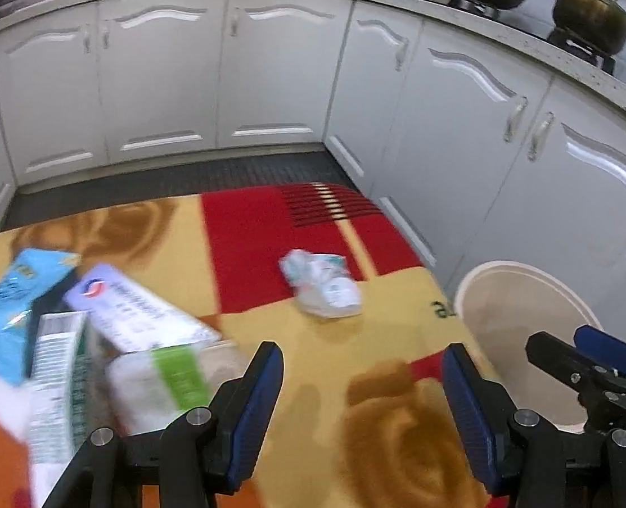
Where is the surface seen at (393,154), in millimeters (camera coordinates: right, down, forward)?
(240, -307, 1011)

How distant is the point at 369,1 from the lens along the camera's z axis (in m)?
0.956

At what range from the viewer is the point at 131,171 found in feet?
4.084

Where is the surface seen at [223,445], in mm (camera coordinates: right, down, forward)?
(-23, 45, 72)

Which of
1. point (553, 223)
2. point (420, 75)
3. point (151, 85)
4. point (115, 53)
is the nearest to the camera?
point (553, 223)

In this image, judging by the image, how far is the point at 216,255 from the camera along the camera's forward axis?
0.286 meters

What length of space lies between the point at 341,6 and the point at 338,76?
30.0 cm

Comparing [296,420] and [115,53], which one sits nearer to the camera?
[296,420]

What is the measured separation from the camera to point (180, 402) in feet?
0.558

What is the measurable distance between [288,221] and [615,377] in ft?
0.951

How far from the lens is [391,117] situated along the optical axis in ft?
3.232

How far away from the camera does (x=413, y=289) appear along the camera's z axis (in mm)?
285

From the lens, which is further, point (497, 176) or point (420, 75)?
point (420, 75)

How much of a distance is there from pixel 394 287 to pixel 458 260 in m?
0.604

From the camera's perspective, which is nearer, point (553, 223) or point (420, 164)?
point (553, 223)

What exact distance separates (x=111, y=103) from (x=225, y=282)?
1.167 meters

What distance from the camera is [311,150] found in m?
1.496

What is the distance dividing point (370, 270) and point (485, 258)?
0.543 m

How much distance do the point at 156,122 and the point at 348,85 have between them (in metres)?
0.740

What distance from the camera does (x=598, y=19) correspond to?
0.461 meters

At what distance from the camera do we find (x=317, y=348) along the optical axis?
0.234m

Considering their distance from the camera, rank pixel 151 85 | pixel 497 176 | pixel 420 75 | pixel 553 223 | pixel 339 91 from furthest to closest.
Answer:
pixel 339 91, pixel 151 85, pixel 420 75, pixel 497 176, pixel 553 223

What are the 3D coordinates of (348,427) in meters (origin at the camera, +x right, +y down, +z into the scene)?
(0.020, 0.107, 0.193)
